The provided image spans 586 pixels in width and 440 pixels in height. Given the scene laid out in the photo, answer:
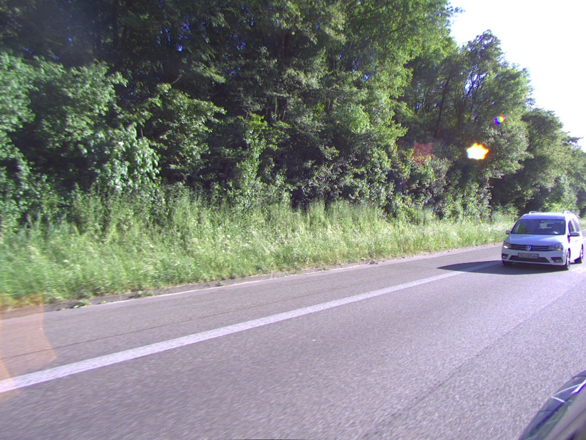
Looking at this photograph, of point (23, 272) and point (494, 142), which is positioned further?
point (494, 142)

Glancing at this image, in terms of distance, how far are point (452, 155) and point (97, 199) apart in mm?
25699

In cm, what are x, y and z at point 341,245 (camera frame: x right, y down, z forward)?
(162, 85, 1254)

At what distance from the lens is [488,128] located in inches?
1180

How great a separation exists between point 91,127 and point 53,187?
2.04 metres

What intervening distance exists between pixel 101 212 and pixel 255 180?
6.17 m

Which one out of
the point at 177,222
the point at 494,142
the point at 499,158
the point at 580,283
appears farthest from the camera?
the point at 499,158

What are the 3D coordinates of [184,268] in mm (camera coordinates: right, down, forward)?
(-2579, 1112, 8499)

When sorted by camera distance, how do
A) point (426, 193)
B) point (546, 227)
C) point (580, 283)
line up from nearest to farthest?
point (580, 283), point (546, 227), point (426, 193)

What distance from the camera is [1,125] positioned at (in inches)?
406

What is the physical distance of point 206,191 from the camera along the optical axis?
14.1 meters

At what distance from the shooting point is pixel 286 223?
14762 millimetres

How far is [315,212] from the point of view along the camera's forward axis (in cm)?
1642

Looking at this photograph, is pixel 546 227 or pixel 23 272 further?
pixel 546 227

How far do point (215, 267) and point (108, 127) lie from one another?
555 centimetres

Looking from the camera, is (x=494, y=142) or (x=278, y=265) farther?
(x=494, y=142)

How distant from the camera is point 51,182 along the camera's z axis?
10.0 meters

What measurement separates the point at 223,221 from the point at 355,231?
17.2ft

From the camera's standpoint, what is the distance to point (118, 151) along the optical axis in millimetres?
10172

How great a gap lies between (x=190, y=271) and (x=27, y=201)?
197 inches

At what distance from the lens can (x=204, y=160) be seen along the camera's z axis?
43.1 feet

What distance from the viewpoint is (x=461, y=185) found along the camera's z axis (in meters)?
33.4

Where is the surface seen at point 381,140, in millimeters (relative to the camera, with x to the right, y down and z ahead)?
(4869, -4257, 20481)
